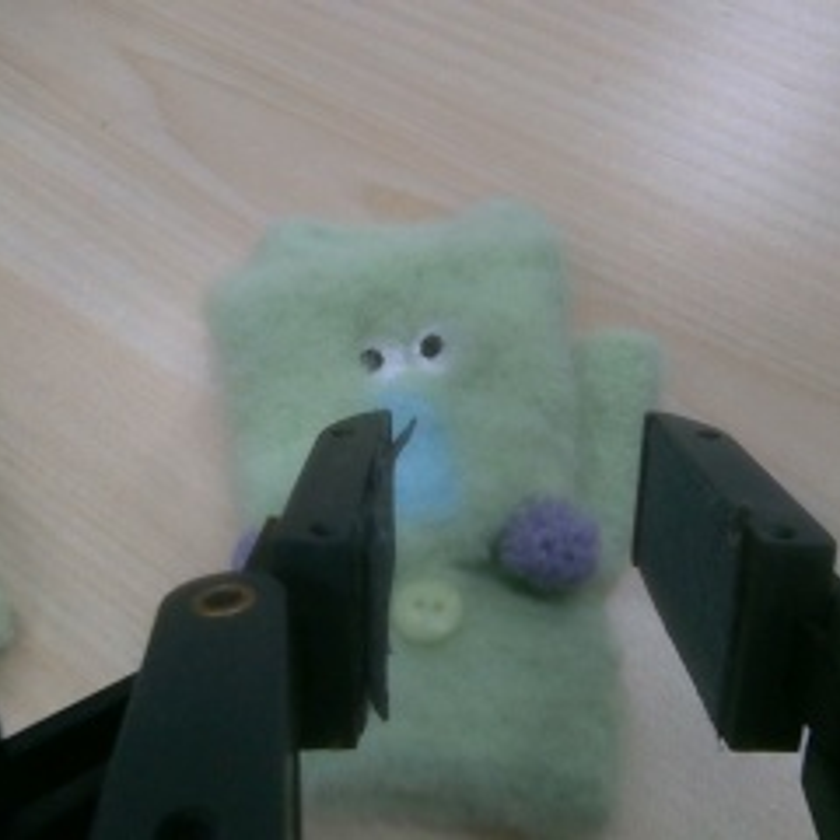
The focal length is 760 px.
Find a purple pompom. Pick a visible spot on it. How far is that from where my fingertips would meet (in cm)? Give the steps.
Where the fingertips would meet: pixel (506, 464), depth ≈ 11.2 cm
Purple pompom: pixel (547, 540), depth ≈ 12.2 cm
Ahead = object depth - fingertip depth = 12.2 - 11.2 = 1.0 cm
Right of the fingertips ≈ 0.7 cm
Down from the fingertips ≈ 1.3 cm
Total distance = √(ahead² + right² + down²) = √(1.0² + 0.7² + 1.3²) = 1.8 cm
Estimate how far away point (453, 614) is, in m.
0.121
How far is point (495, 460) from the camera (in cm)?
13.0
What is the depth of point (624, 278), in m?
0.172
